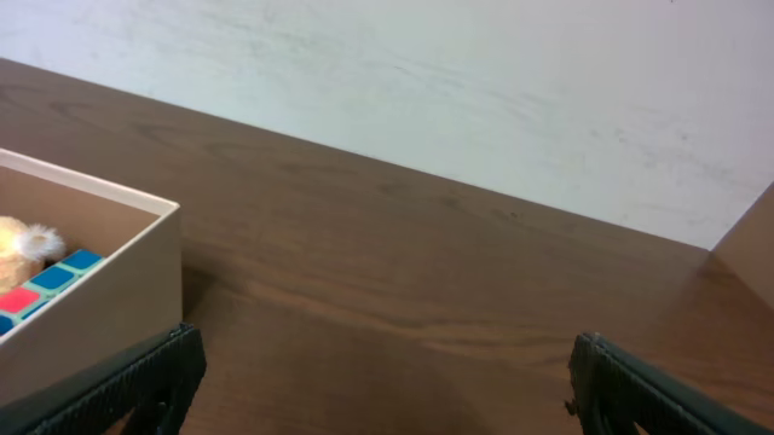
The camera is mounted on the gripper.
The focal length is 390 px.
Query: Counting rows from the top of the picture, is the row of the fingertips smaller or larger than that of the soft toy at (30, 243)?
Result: larger
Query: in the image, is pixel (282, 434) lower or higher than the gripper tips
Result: lower
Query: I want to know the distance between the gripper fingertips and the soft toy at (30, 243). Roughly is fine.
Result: ~247 millimeters
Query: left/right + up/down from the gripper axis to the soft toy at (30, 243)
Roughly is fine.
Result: 208 millimeters left and 38 millimeters down
